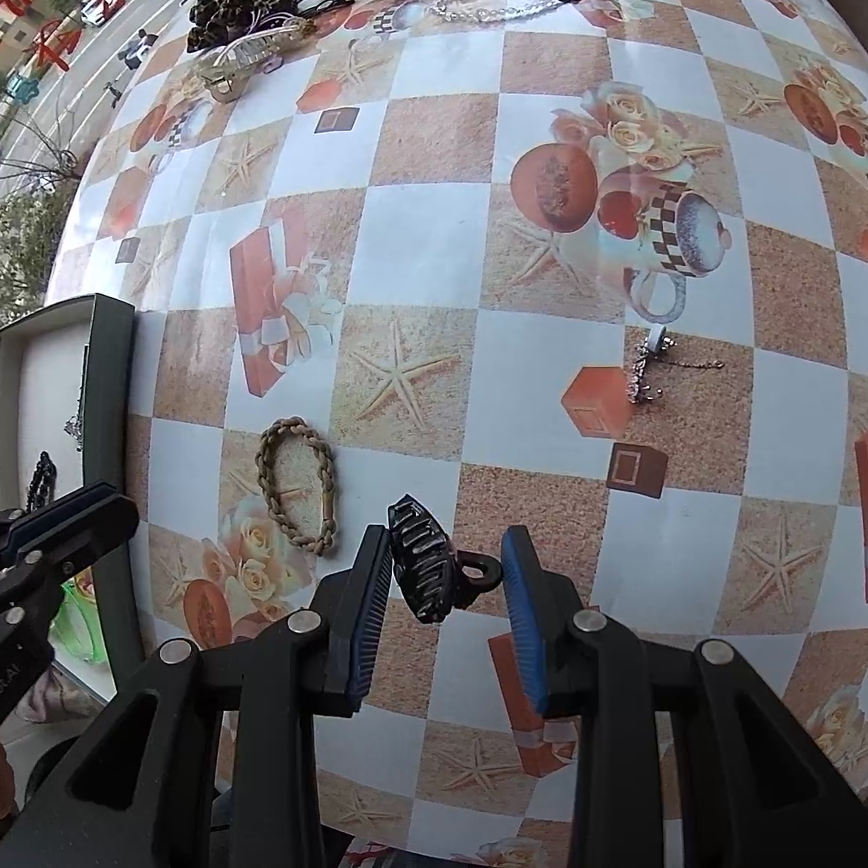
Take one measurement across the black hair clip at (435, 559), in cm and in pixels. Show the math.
True span ≈ 3.7 cm
Opposite edges: (396, 503), (468, 605)
Apparent span = sqrt((468 - 396)^2 + (605 - 503)^2) = 125 px
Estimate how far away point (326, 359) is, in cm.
20.4
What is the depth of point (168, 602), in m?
0.226
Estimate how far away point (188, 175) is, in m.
0.232
